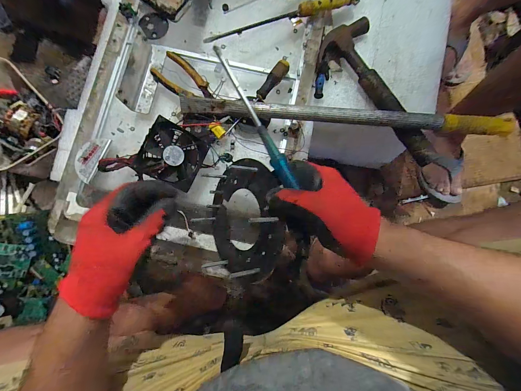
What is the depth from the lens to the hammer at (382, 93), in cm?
43.1
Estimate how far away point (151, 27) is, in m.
0.455
